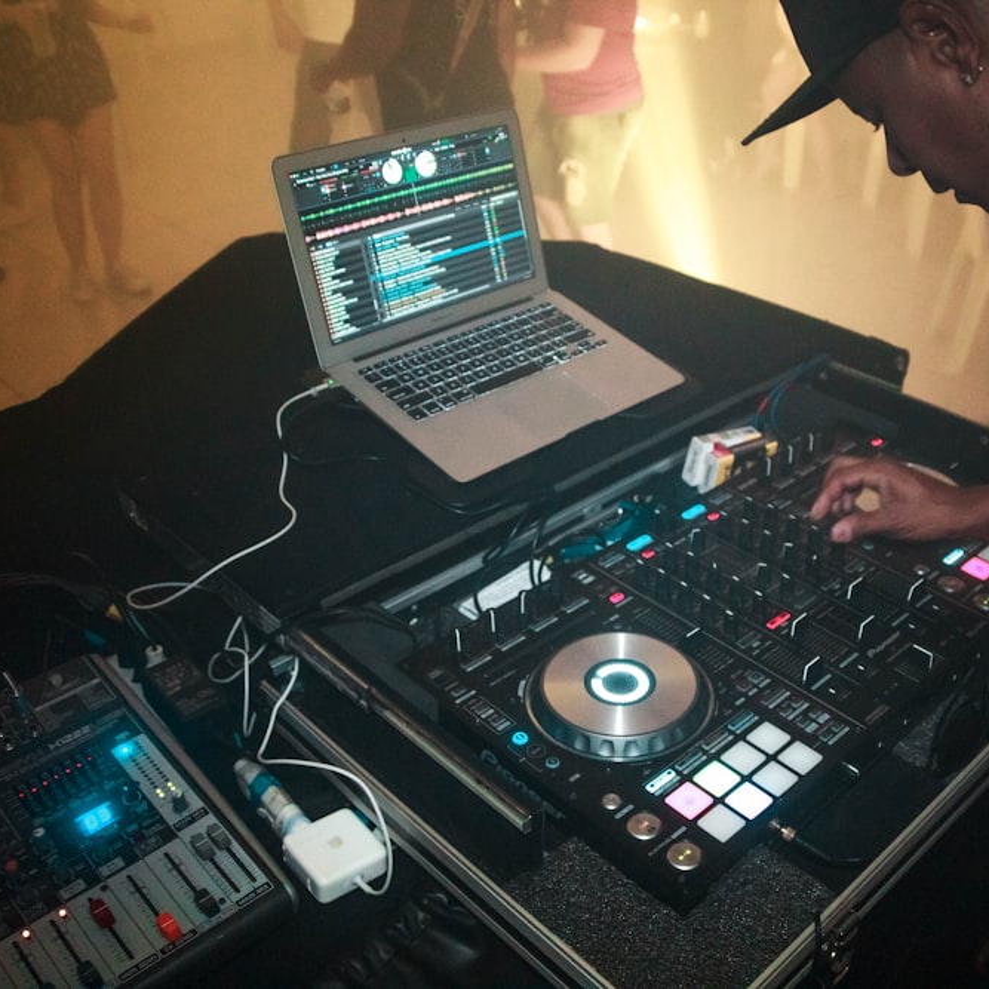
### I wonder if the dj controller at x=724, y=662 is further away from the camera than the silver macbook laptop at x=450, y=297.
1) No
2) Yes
1) No

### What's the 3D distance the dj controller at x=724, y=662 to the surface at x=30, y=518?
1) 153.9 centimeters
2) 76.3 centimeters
2) 76.3 centimeters

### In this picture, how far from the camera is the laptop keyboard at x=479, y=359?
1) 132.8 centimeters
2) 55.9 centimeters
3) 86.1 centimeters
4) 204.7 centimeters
1) 132.8 centimeters

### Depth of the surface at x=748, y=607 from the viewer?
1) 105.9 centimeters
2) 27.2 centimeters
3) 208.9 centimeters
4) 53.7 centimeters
1) 105.9 centimeters

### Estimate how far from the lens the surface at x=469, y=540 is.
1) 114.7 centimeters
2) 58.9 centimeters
1) 114.7 centimeters

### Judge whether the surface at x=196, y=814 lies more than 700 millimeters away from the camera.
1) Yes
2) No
1) Yes

